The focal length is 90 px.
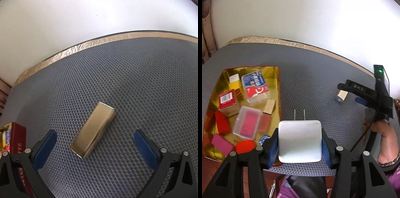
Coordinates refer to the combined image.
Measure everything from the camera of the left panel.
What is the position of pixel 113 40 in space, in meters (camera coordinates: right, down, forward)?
(0.046, -0.180, 0.246)

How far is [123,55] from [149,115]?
159mm

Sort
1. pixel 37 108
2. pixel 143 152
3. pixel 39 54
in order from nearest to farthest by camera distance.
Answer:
pixel 143 152
pixel 37 108
pixel 39 54

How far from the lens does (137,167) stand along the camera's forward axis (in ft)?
0.33

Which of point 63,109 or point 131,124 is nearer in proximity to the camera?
point 131,124

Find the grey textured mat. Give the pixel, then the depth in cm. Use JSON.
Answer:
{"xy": [141, 76], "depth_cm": 17.0}

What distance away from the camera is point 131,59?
0.652 feet

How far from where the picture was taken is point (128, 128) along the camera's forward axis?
135 millimetres

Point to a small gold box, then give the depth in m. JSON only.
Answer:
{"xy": [93, 129], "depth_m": 0.136}

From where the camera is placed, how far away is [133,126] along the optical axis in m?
0.13

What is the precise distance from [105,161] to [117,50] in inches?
10.06

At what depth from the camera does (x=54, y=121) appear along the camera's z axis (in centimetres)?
18.1

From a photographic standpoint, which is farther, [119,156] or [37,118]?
[37,118]

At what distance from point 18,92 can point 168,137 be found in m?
0.54

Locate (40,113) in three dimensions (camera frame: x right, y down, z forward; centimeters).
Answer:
(-15.1, 3.5, 20.5)

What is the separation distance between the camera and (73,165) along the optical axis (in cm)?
12.6

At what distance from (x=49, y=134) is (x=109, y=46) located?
27.0cm

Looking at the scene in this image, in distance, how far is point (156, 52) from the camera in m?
0.19

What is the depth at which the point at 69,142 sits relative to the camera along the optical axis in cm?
15.0
